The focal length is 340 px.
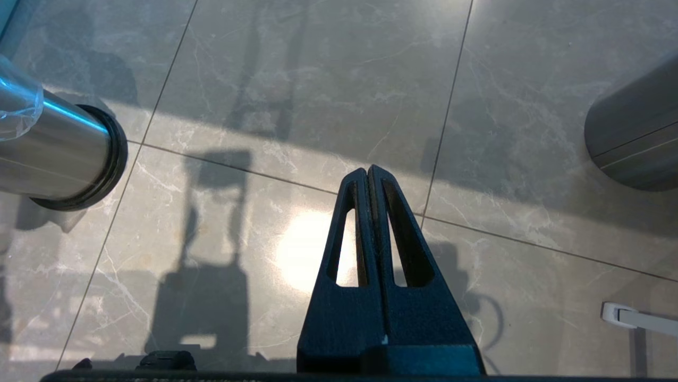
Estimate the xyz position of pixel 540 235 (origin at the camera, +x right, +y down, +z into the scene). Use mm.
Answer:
(373, 84, 618)

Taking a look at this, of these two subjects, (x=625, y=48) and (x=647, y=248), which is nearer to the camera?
(x=647, y=248)

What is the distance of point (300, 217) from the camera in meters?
0.654

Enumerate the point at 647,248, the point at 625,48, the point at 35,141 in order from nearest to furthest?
1. the point at 35,141
2. the point at 647,248
3. the point at 625,48

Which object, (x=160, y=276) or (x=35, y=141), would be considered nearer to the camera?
(x=35, y=141)

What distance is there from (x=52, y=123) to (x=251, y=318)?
46.8 centimetres

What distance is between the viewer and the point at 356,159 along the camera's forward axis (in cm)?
67.0

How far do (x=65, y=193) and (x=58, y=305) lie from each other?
0.723ft

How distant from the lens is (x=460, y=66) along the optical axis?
2.278 feet

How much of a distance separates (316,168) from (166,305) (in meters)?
0.387

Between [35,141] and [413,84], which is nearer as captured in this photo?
[35,141]

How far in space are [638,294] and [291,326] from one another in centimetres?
63.0

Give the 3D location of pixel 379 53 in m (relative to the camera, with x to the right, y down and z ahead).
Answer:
(0.083, -0.289, 0.711)

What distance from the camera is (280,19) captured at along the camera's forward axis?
737 mm

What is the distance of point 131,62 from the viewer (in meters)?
0.737

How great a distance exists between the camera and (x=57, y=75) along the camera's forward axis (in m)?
0.739

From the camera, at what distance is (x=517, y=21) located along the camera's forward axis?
0.707 meters

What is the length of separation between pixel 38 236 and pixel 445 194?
0.821m

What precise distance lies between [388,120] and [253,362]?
523mm

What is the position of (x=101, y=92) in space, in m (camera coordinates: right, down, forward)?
(-0.519, -0.215, 0.728)

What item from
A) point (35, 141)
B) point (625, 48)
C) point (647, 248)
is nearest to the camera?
point (35, 141)

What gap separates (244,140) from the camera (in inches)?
27.20

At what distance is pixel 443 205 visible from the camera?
0.639 meters
